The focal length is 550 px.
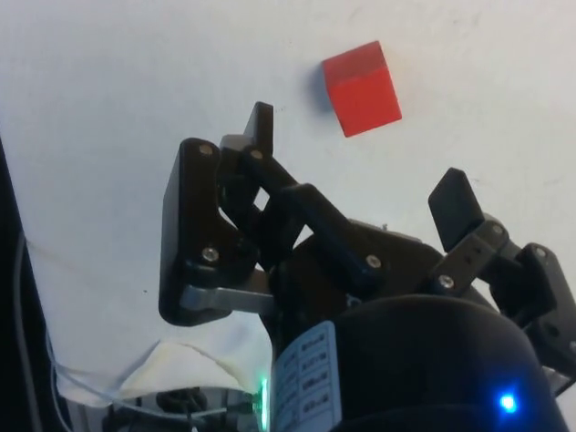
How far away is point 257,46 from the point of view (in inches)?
18.31

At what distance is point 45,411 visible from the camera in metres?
0.821

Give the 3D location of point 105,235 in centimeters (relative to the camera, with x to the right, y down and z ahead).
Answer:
(-19.4, 2.1, 59.2)

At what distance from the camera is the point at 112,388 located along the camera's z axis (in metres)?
0.756

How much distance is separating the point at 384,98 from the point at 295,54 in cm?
8.7

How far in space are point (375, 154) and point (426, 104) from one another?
6.5 cm

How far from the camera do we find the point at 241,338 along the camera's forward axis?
2.289 ft

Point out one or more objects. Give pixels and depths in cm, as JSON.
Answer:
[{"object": "cube", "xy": [360, 87], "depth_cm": 43.4}]

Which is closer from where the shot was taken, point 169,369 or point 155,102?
point 155,102

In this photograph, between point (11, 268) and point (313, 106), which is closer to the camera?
point (313, 106)

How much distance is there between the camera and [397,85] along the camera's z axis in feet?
1.599

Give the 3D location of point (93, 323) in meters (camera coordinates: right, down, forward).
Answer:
(-0.238, 0.131, 0.680)

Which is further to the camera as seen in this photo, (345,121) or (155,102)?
(155,102)

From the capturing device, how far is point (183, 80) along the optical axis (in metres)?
0.483

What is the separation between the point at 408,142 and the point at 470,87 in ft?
0.236

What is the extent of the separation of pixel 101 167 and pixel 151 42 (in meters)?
0.139

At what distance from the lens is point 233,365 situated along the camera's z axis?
2.392 ft

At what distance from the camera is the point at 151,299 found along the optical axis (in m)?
0.654
